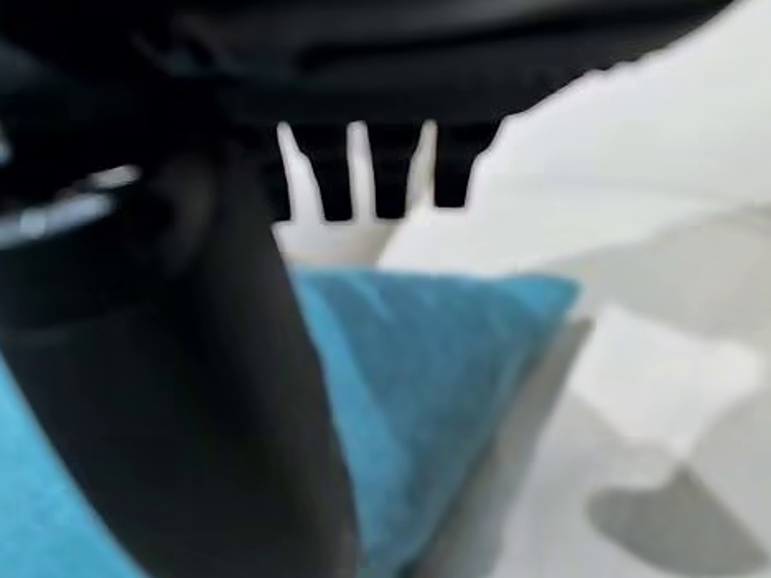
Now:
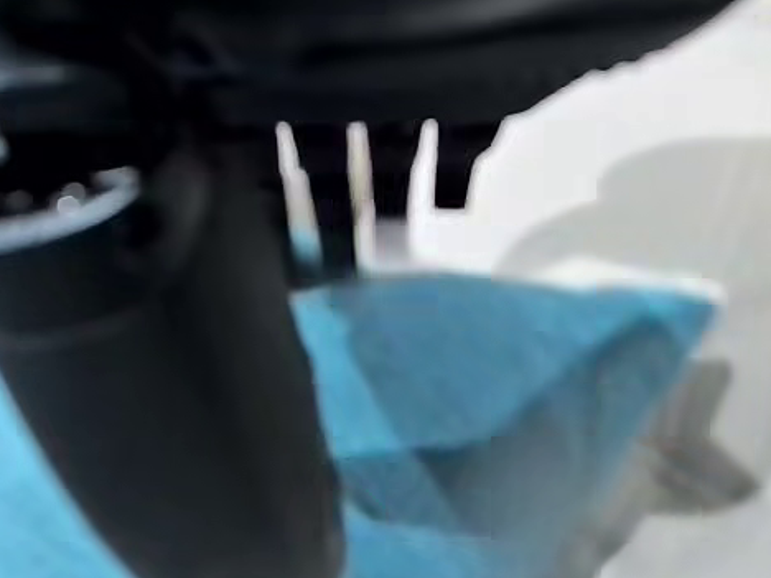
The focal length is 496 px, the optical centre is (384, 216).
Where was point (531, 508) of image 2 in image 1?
out of view
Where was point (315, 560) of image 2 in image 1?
on the gripper
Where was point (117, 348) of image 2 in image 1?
on the gripper
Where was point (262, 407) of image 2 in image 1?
on the gripper
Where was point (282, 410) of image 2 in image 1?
on the gripper
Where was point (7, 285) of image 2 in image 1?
on the gripper
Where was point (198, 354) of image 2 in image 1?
on the gripper
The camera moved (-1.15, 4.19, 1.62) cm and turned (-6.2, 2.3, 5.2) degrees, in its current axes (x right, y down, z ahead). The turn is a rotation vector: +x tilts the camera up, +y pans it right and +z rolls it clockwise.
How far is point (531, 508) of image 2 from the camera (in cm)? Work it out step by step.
Same point in image 1: out of view, so can't triangulate
Depth ~ 12.7 cm
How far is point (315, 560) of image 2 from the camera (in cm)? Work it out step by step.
Same point in image 1: it moves with the camera, so can't triangulate
Depth ~ 8.3 cm
